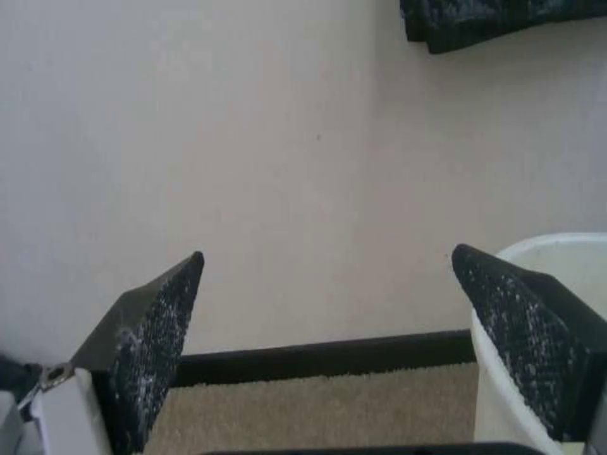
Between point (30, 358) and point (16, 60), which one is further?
point (30, 358)

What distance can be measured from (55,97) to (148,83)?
0.13m

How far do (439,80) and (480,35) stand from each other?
6.7 centimetres

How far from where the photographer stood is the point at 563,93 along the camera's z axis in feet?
1.31

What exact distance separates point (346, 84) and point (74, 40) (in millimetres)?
346

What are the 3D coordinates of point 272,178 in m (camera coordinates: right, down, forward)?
(-0.047, -0.056, 0.449)

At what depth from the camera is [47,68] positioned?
0.39m

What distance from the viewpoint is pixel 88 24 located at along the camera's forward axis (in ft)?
1.23

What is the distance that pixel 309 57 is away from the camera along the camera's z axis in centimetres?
38.7

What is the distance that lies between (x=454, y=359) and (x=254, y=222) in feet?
1.30

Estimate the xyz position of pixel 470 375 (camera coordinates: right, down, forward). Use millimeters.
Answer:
(289, 191, 537)

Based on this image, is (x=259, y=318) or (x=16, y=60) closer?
(x=16, y=60)

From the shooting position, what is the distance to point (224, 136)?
426 millimetres

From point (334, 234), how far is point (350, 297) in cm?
9.6

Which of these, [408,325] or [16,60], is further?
[408,325]

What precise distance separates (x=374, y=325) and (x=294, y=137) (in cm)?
29.0

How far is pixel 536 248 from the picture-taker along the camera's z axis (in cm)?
25.0

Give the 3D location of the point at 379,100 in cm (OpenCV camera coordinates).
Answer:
(9.8, -12.9, 40.7)

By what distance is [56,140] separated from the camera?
1.408ft

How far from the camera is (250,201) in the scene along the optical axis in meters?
0.46

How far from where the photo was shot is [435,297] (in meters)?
0.52
